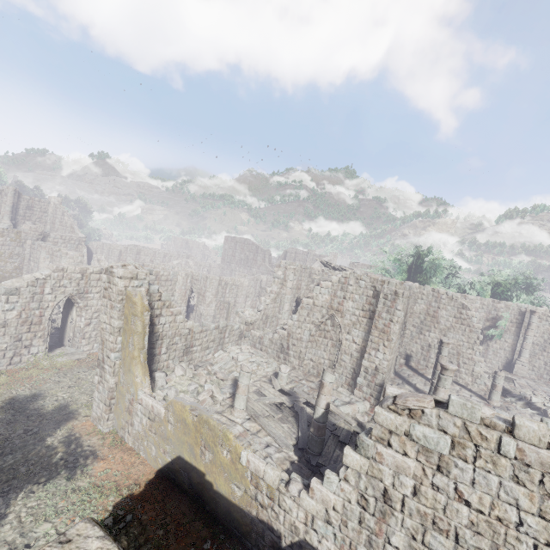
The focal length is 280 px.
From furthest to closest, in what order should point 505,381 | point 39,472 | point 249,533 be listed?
point 505,381 → point 39,472 → point 249,533

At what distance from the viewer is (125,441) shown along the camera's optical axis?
11.8 meters

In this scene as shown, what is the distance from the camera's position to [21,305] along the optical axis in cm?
1638

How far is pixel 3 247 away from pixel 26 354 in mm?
20891

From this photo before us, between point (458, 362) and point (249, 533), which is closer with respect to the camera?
point (249, 533)

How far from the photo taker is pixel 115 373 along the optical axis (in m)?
12.1

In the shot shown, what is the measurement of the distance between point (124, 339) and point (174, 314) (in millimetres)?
2988

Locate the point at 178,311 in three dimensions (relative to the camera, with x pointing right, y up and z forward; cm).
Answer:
(-520, -196, 1479)

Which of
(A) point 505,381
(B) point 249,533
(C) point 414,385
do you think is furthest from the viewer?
(A) point 505,381

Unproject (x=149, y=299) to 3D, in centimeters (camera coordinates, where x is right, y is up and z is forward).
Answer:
(-606, -118, 1323)

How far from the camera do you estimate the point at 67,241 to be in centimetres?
3491

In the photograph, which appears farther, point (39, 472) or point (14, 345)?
point (14, 345)

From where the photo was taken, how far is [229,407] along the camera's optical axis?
1264cm

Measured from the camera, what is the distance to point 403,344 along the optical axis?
22.8 m

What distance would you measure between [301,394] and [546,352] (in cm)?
2727

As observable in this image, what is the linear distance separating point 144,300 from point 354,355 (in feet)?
39.0

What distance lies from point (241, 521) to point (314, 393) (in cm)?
788

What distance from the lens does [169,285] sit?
82.4ft

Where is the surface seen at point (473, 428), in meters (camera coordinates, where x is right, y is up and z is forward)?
(3.98, -3.07, 5.50)

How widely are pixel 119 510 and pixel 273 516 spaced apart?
506cm

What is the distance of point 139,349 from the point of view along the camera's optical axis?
11.8 metres

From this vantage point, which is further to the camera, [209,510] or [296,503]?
[209,510]

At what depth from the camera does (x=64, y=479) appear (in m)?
9.55
